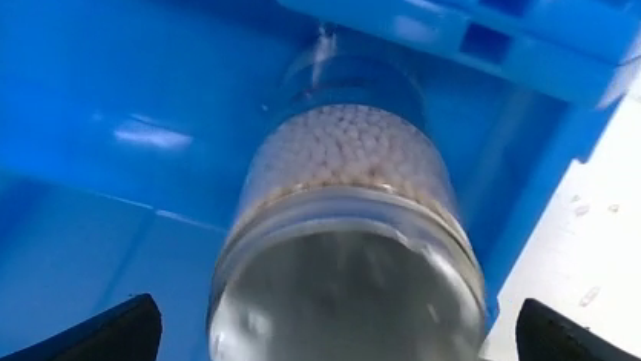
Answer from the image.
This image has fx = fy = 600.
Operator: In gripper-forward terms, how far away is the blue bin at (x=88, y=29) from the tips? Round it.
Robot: Looks like 13 centimeters.
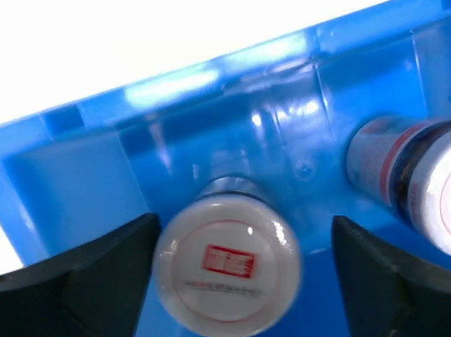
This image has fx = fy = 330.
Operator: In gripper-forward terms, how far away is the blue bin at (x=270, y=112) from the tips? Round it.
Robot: Looks like 9 centimeters.
